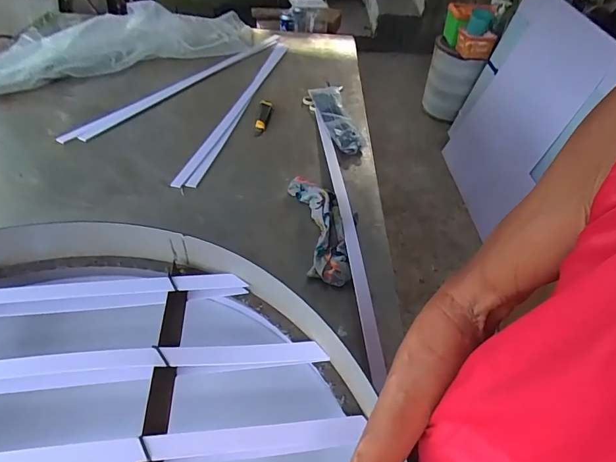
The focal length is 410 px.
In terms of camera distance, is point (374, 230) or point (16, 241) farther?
point (374, 230)

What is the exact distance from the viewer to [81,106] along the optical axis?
1.26 meters

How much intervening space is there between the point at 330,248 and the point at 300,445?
1.285ft

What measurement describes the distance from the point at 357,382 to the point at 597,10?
2562 mm

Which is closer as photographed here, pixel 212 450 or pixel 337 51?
pixel 212 450

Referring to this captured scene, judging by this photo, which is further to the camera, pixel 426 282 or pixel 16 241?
pixel 426 282

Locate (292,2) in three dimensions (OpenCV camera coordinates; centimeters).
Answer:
(-6.9, -106.7, 192.7)

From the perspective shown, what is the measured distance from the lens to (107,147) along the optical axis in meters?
1.08

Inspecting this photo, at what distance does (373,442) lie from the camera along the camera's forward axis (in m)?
0.37

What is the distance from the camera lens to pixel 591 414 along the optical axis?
8.32 inches

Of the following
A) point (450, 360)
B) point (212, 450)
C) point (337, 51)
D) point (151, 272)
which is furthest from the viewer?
point (337, 51)

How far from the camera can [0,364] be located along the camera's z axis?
20.93 inches

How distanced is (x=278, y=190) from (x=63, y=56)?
0.81 m

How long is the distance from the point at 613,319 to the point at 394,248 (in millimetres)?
1668

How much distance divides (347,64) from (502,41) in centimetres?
125.6

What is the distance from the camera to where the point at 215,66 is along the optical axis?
1435 mm

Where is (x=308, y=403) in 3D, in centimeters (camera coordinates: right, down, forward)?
(0.1, 26.2, 61.5)

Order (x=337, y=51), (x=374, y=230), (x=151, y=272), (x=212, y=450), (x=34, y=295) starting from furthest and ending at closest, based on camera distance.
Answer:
(x=337, y=51)
(x=374, y=230)
(x=151, y=272)
(x=34, y=295)
(x=212, y=450)

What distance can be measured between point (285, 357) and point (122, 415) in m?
0.27

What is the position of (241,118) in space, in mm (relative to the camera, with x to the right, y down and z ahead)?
(-184, -313, 1156)

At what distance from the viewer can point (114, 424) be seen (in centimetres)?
62.1

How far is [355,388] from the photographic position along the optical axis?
0.53m

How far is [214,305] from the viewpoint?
2.395 feet
